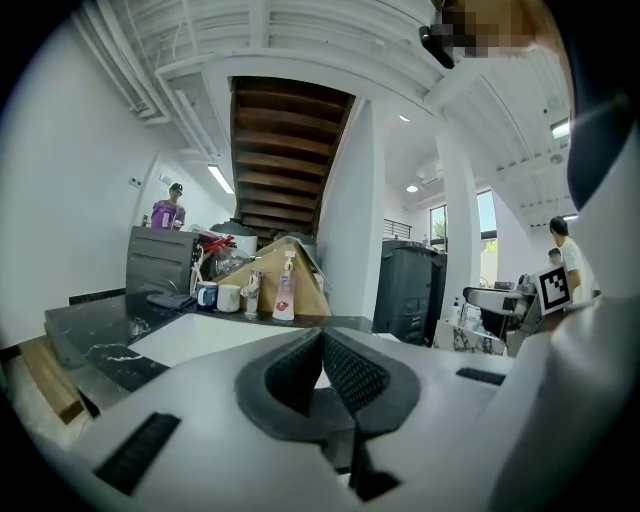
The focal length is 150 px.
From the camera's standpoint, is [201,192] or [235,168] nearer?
[235,168]

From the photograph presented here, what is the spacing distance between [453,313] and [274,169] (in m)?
2.261

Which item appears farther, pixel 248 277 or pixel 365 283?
pixel 365 283

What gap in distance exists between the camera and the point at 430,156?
9.873ft

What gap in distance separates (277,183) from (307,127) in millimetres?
793

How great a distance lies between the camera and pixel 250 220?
2.329 meters

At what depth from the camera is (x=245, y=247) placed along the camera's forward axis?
4.661 feet

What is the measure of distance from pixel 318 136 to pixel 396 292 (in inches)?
70.90

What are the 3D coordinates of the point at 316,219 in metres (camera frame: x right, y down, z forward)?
(-0.079, -0.649, 2.561)

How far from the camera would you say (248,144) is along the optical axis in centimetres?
143.2

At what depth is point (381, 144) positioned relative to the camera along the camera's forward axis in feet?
3.235

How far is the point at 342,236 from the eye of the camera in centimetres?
144.7

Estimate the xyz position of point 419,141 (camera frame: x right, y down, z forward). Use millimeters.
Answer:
(2296, -2703, 2650)

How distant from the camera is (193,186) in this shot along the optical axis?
2218 mm

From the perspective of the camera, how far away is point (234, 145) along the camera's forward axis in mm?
1373

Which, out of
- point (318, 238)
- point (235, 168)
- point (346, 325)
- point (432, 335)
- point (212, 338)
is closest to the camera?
point (212, 338)

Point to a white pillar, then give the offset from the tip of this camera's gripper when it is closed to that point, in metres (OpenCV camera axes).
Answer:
(353, 220), offset (0.263, -0.360, 1.121)

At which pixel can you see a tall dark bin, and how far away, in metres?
(406, 291), 1.036 metres

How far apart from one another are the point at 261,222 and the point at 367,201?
1.899 m
